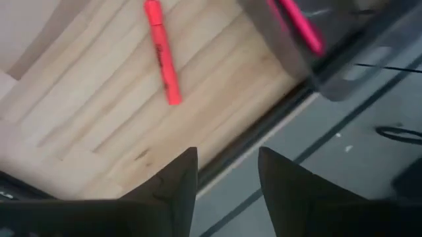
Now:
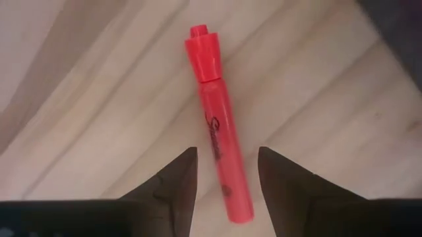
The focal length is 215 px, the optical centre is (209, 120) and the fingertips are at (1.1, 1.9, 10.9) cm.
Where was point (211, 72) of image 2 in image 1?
[157, 20]
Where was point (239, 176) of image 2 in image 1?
[173, 78]
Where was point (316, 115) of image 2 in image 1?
[214, 49]
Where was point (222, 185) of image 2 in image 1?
[164, 83]
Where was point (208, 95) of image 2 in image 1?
[156, 33]
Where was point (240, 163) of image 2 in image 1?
[174, 73]
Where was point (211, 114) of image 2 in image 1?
[157, 43]
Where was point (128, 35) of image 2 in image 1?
out of view
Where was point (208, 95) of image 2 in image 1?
[155, 33]
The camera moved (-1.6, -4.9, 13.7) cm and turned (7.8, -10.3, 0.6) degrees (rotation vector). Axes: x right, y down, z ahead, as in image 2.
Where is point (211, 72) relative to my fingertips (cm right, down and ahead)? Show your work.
In image 1: (157, 20)
Lens distortion: small, but the shift is too small to rely on once the turn is undone
Estimated depth ≈ 11.3 cm
Right of the camera = (x - centre x) × depth / focal length = (211 - 209) × 11.3 / 215 = 0.1 cm
Down from the camera = (y - centre y) × depth / focal length = (72 - 120) × 11.3 / 215 = -2.5 cm
From the fingertips = (right, down, depth) - fingertips = (0.1, -2.5, 11.3) - (1.1, 1.9, 10.9) = (-1.0, -4.4, 0.4) cm
Between the fingers? no
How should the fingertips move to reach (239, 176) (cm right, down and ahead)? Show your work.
In image 1: (173, 78)
Lens distortion: small
Corrected for the turn = (173, 78) rotated by (-7.8, 10.3, -0.6) degrees = (212, 108)
Shift in y = 108 - 176 = -68 px
Pixels from centre = 108 - 120 = -12 px
Depth = (focal length × move down - pixels from centre × move ahead) / shift = (215 × (-4.9) - (-12) × 13.7) / (-68) = (-1053.5 - (-164.4)) / (-68) = -889.1 / (-68) = 13.1 cm
Right of the camera = (x - centre x) × depth / focal length = (239 - 209) × 13.1 / 215 = 1.8 cm
Down from the camera = (y - centre y) × depth / focal length = (176 - 120) × 13.1 / 215 = 3.4 cm
From the fingertips = (right, down, depth) - fingertips = (1.8, 3.4, 13.1) - (1.1, 1.9, 10.9) = (0.7, 1.5, 2.2) cm
Between the fingers? no
